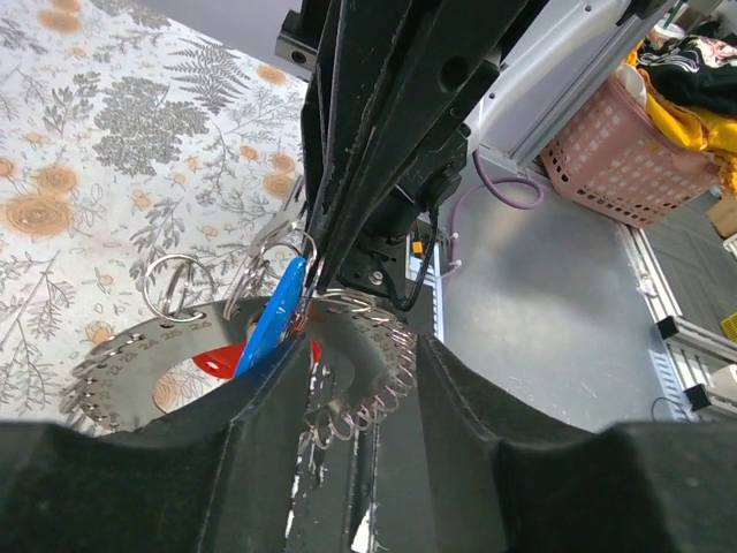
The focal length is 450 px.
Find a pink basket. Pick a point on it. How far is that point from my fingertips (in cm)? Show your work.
Where the fingertips would meet: at (359, 338), depth ~ 14.9 cm
Pink basket: at (610, 161), depth ~ 69.7 cm
Ahead = object depth - fingertip depth = 69.7 - 14.9 = 54.8 cm
Right of the fingertips ~ 38.0 cm
Down from the fingertips ~ -20.8 cm
Total distance = sqrt(ahead**2 + right**2 + down**2) = sqrt(54.8**2 + 38.0**2 + (-20.8)**2) = 69.9 cm
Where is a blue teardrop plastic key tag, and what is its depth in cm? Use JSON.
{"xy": [282, 304], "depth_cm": 13.2}
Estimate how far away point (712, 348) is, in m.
0.663
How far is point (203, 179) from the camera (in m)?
0.444
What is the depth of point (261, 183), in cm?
47.7
